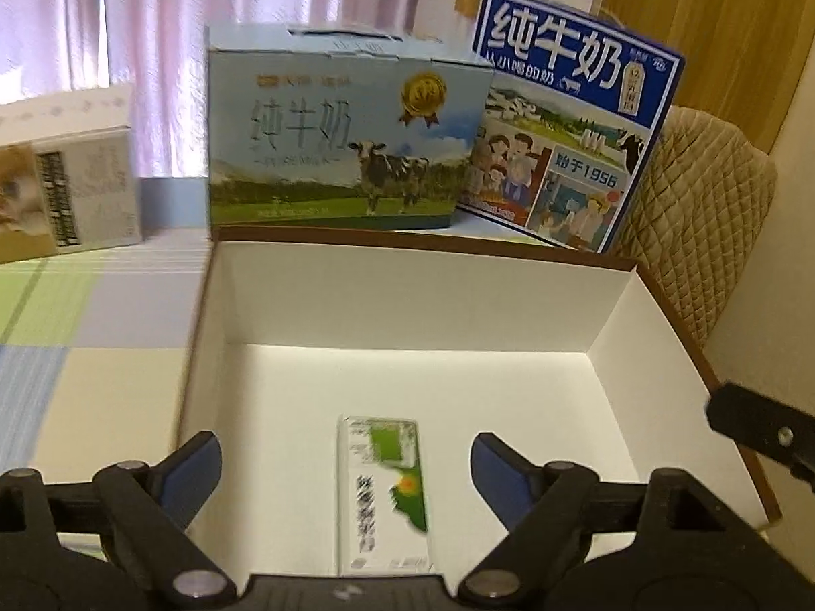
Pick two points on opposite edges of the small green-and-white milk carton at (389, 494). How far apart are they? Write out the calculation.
Physical size ≈ 5.3 cm
Edges: (338, 496), (424, 494)
Size in pixels = √((424 − 338)² + (496 − 494)²) = 86 px
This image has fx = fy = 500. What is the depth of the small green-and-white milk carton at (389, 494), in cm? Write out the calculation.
Distance from the camera = focal length × physical size ÷ size in pixels = 500 × 5.3 ÷ 86 = 30.8 cm
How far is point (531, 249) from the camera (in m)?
0.363
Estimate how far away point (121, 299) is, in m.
0.428
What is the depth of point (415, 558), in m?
0.266
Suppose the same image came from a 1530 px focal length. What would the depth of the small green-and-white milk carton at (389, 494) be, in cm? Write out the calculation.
Distance from the camera = focal length × physical size ÷ size in pixels = 1530 × 5.3 ÷ 86 = 94.3 cm
